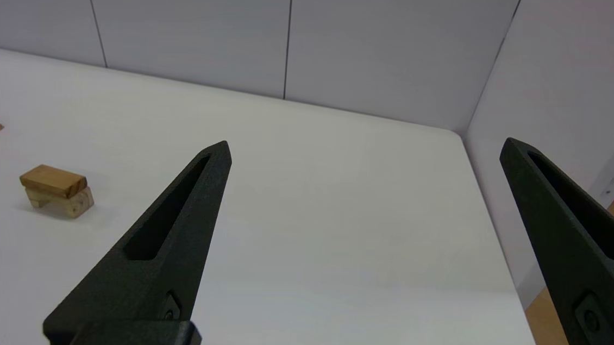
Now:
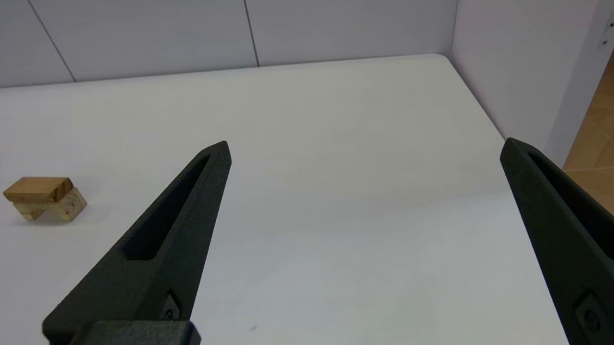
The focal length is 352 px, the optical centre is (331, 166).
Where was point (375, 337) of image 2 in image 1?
out of view
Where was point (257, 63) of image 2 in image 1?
[283, 96]
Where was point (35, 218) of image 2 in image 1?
[40, 205]
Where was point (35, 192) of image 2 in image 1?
[51, 185]
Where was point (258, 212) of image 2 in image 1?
[255, 256]
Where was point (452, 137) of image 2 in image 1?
[450, 223]
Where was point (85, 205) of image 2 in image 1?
[92, 204]
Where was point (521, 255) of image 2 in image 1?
out of view
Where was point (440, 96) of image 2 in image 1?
[447, 176]
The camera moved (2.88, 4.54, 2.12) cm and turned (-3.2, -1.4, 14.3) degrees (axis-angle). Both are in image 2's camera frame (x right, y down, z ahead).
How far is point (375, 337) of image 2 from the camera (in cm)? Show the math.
In image 1: out of view, so can't triangulate
Estimated depth ≈ 26.4 cm
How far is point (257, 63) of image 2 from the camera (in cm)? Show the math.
In image 1: (283, 96)
Lens distortion: small
With the camera's turn undone = (283, 96) rotated by (3.2, 1.4, -14.3) degrees = (273, 89)
Disparity in y = 89 - 63 = 26 px
Pixels from centre = 89 - 166 = -77 px
Depth = (focal length * move down - pixels from centre * move ahead) / disparity = (352 * 4.54 - (-77) * 2.12) / 26 = (1598.08 - (-163.24)) / 26 = 1761.32 / 26 = 67.7 cm
